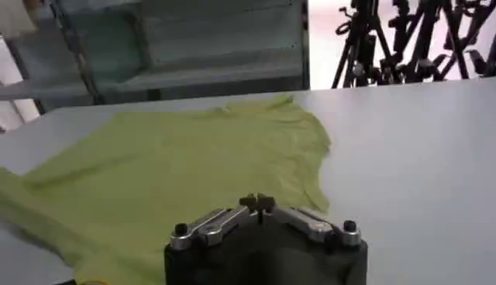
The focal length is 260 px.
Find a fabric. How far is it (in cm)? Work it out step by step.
Location: (164, 166)
Endpoints: (45, 241), (316, 119)
Apparent span = sqrt((316 - 45)^2 + (241 - 119)^2) = 297 px
Physical span: about 43.0 cm
Depth = focal length * physical span / apparent span = 260 * 43.0 / 297 = 37.6 cm
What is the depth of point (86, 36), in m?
1.109
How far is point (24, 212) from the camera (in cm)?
35.0
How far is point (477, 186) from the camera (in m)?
0.281
